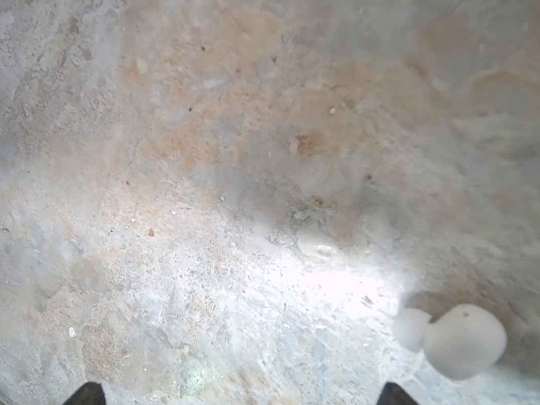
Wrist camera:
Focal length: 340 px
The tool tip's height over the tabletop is 0.048 m.
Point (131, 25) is 0.000 m above the tabletop.
